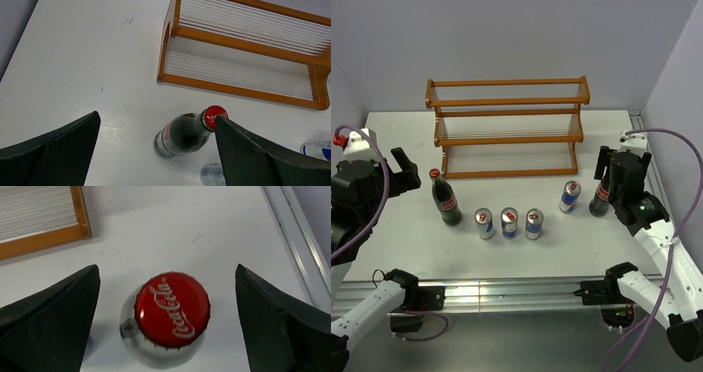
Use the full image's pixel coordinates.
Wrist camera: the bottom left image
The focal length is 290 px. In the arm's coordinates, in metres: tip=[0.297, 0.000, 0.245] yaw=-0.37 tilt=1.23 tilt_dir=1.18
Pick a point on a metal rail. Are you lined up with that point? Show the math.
Metal rail: at (280, 202)
Going straight down, the gripper lands at: (163, 314)
Offset right in the image ≈ 0.182 m
Offset up in the image ≈ 0.175 m
Image right, in the arm's axes = (cos(yaw), sin(yaw)) = (cos(-0.37), sin(-0.37)) = (0.932, -0.362)
Image up, in the arm's axes = (-sin(yaw), cos(yaw)) = (0.362, 0.932)
Move = offset right × image right + offset up × image up = 0.182 × (0.932, -0.362) + 0.175 × (0.362, 0.932) = (0.233, 0.097) m
Goal = tip + move = (0.297, 0.000) + (0.233, 0.097) = (0.530, 0.097) m
Length of the move = √(0.233² + 0.097²) = 0.252 m
Lined up (within 0.02 m)? 0.252 ≥ 0.02, so no
